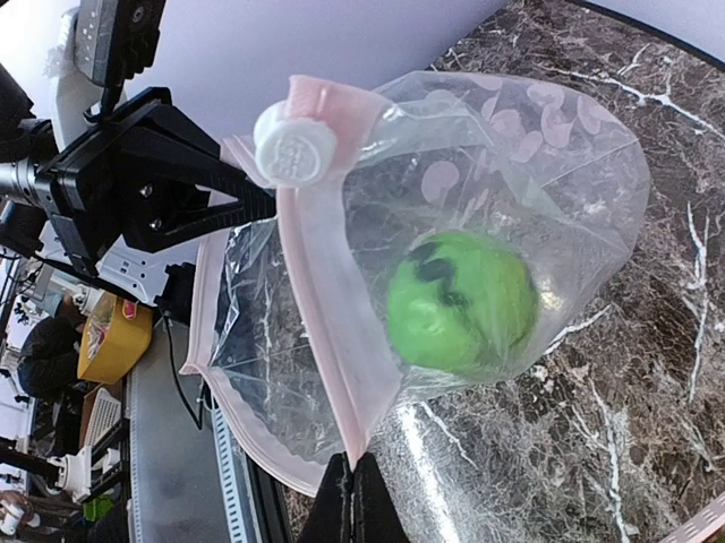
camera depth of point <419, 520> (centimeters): 30
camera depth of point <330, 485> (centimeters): 7
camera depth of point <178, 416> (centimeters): 64
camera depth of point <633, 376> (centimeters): 24
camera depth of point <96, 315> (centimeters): 86
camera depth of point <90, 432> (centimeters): 115
